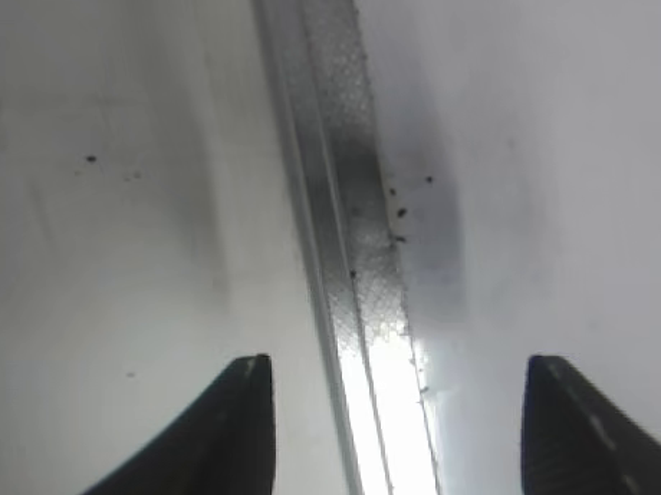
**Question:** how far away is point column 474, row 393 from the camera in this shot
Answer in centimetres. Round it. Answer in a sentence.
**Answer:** The camera sees point column 474, row 393 at a depth of 16 cm.

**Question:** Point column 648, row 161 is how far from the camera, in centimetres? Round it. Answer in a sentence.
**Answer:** From the viewpoint of this photo, point column 648, row 161 is 15 cm away.

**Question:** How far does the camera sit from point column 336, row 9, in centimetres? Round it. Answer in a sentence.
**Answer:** Point column 336, row 9 sits 13 cm from the camera.

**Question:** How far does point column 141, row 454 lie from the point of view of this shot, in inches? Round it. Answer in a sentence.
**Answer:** The distance between the lens and point column 141, row 454 is 4 in.

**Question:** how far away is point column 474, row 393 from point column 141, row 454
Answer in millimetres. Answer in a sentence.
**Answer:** A string stretched from point column 141, row 454 to point column 474, row 393 would measure 86 mm.

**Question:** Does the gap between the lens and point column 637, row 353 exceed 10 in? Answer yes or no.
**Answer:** no

